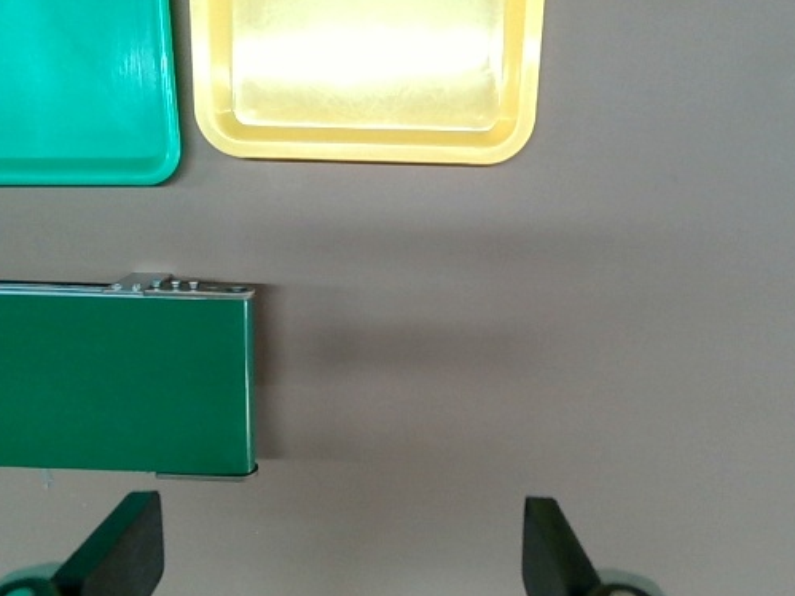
How much higher or lower than the tool line is the yellow tray at 372,31, as seen by the wrist camera?
A: down 222 millimetres
B: up 222 millimetres
B
What's the lateral misalignment of the long dark-green conveyor belt at 59,381 relative to the jaws?
A: left 247 millimetres
B: right 247 millimetres
A
How far past the fingertips, in the pointing direction, is the yellow tray at 372,31?
A: 350 millimetres
B: 522 millimetres
C: 235 millimetres
A
How far in front of the tool tip does the long dark-green conveyor belt at 59,381 sit along the tool axis, ignoring sideways offset?
A: 610 millimetres
B: 319 millimetres
B
